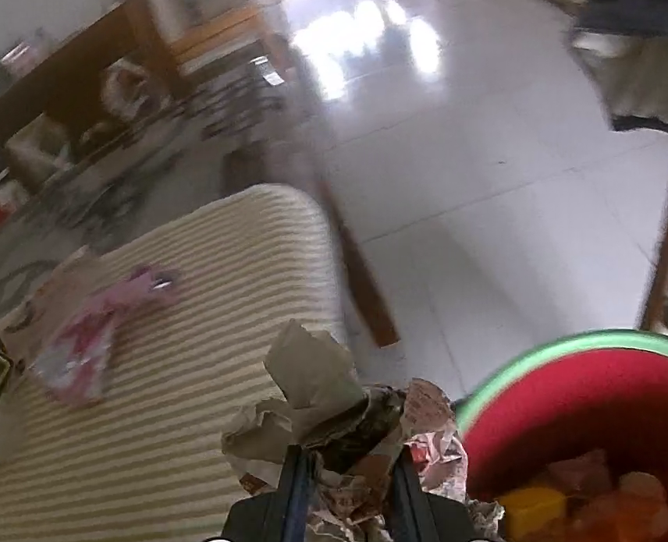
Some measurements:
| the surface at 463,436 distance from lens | 295mm |
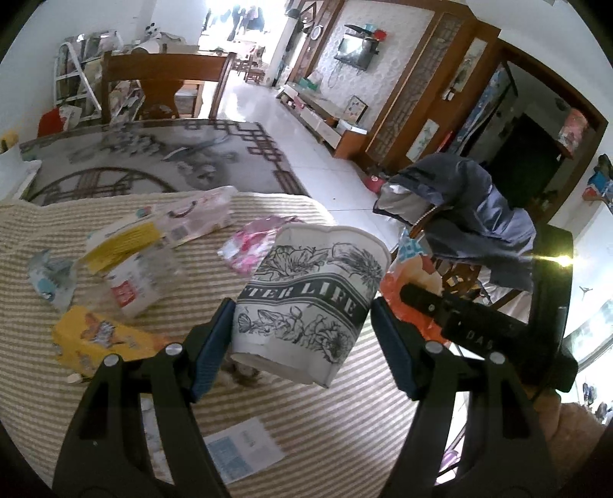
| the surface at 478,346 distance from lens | 107mm |
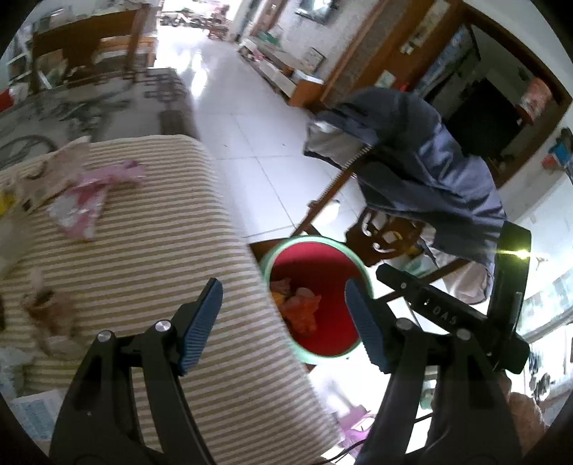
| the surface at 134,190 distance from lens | 243mm |
